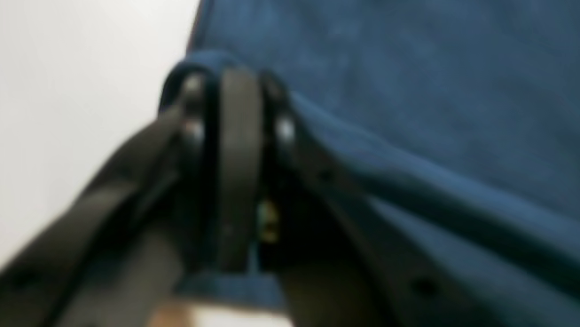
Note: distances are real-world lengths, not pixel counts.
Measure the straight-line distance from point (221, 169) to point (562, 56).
13.8 centimeters
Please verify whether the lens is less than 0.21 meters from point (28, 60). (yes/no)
Yes
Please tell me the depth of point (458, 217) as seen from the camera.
17.1 centimeters
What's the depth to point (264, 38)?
15.6 centimeters
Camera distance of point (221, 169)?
9.8 centimeters
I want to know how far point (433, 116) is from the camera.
16.9 centimeters
